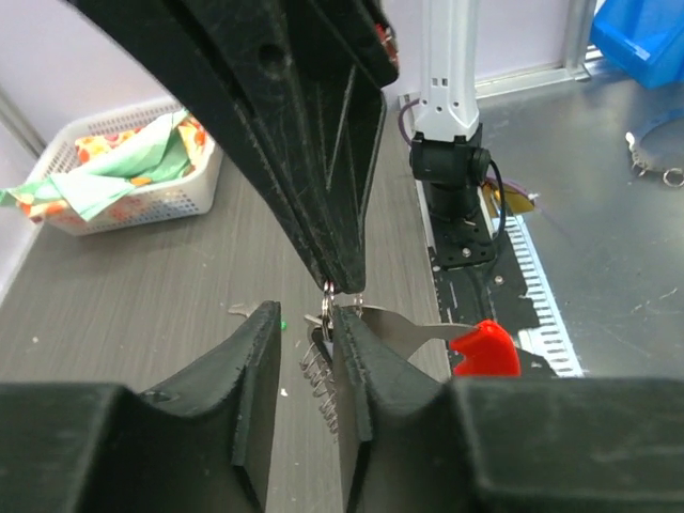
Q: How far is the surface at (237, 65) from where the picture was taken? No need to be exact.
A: ~0.13 meters
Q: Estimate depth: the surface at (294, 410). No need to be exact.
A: ~0.52 meters
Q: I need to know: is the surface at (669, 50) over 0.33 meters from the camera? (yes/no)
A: yes
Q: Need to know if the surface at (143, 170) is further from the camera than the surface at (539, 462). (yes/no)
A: yes
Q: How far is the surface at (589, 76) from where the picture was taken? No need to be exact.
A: ~0.79 meters
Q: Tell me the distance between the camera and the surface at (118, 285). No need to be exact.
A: ~0.70 meters
